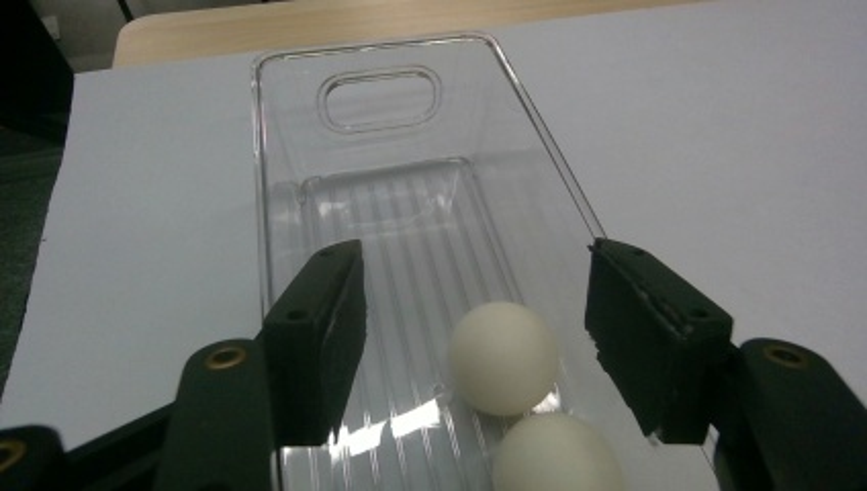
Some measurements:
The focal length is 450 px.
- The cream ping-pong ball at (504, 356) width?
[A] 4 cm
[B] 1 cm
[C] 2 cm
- [A]
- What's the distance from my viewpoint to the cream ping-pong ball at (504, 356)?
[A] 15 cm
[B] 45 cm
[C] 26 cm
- [A]
